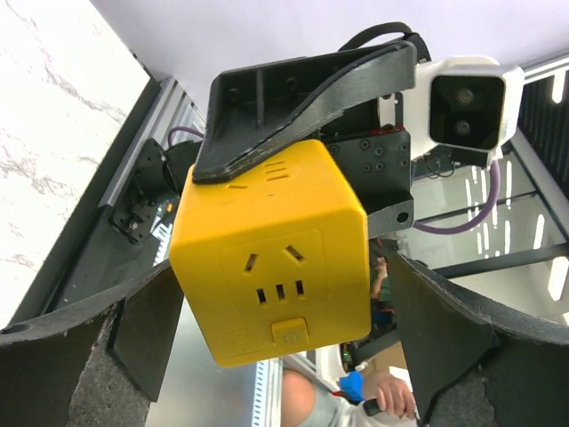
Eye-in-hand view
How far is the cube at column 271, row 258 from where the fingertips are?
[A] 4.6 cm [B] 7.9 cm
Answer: A
